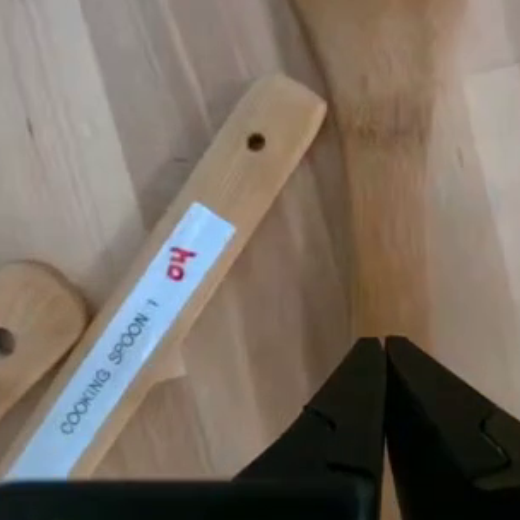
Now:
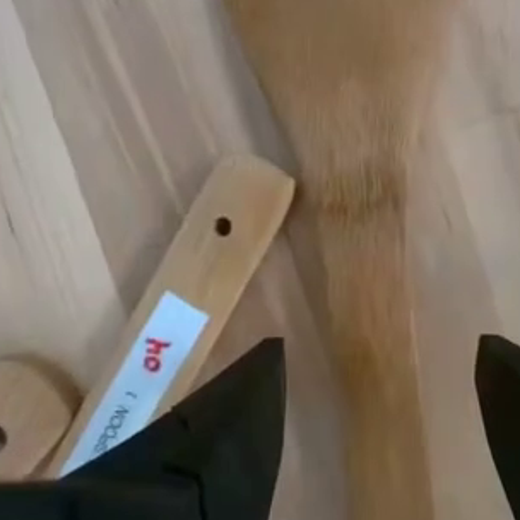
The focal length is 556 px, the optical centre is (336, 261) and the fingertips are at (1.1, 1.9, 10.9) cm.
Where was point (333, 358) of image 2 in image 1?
[349, 276]
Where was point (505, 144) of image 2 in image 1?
[513, 92]
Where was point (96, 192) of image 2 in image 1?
[123, 101]
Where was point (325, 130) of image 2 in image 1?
[361, 58]
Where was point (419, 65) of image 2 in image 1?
[450, 9]
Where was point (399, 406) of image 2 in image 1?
[411, 320]
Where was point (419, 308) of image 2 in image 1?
[430, 236]
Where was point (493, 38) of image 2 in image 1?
out of view
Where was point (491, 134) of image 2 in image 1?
[502, 81]
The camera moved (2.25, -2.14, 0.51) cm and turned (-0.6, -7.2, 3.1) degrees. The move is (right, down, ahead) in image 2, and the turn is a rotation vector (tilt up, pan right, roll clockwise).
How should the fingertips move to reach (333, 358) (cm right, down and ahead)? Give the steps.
Same point in image 1: (349, 276)
Lens distortion: small
Corrected for the turn = (349, 276) rotated by (0.6, 7.2, -3.1) degrees = (420, 268)
Parallax in y = 268 − 358 = -90 px
Pixels from centre = 268 − 261 = 7 px
Depth = (focal length × move down − pixels from centre × move ahead) / parallax = (556 × (-2.14) − 7 × 0.51) / (-90) = (-1189.84 − 3.57) / (-90) = -1193.41 / (-90) = 13.3 cm
Right of the camera = (x − centre x) × depth / focal length = (333 − 336) × 13.3 / 556 = -0.1 cm
Down from the camera = (y − centre y) × depth / focal length = (358 − 261) × 13.3 / 556 = 2.3 cm
Offset = (right, down, depth) − fingertips = (-0.1, 2.3, 13.3) − (1.1, 1.9, 10.9) = (-1.2, 0.4, 2.4) cm
Between the fingers? no
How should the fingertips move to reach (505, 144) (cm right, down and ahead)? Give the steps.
Same point in image 1: (513, 92)
Lens distortion: small
Corrected for the turn = (513, 92) rotated by (0.6, 7.2, -3.1) degrees = (584, 65)
Parallax in x = 584 − 505 = 79 px
Pixels from centre = 584 − 336 = 248 px
Depth = (focal length × move right − pixels from centre × move ahead) / parallax = (556 × 2.25 − 248 × 0.51) / 79 = (1251 − 126.48) / 79 = 1124.52 / 79 = 14.2 cm
Right of the camera = (x − centre x) × depth / focal length = (505 − 336) × 14.2 / 556 = 4.3 cm
Down from the camera = (y − centre y) × depth / focal length = (144 − 261) × 14.2 / 556 = -3.0 cm
Offset = (right, down, depth) − fingertips = (4.3, -3.0, 14.2) − (1.1, 1.9, 10.9) = (3.2, -4.9, 3.3) cm
Between the fingers? no
